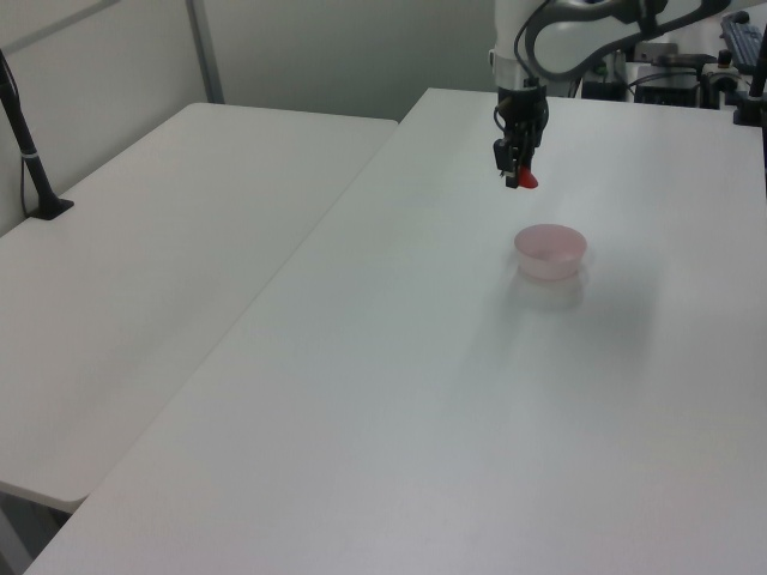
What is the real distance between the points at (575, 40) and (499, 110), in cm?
23.7
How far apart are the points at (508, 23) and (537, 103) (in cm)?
13.8
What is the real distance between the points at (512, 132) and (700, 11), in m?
0.344
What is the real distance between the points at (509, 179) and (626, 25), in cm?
35.2
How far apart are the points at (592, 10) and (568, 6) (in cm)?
3.7
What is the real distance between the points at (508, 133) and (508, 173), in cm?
7.6
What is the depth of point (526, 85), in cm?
110.5
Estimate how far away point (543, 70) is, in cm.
99.0
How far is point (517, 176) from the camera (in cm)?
122.1
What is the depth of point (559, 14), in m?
0.946
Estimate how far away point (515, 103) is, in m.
1.133
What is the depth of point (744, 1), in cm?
88.3
